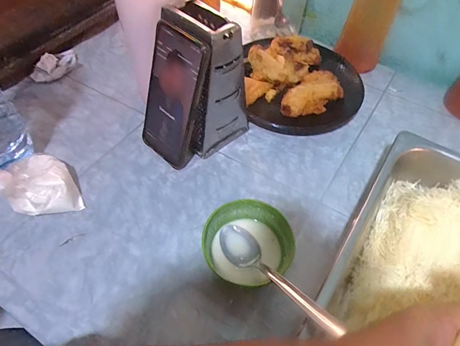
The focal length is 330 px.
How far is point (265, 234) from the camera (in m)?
0.34
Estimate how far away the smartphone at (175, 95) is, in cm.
41.0
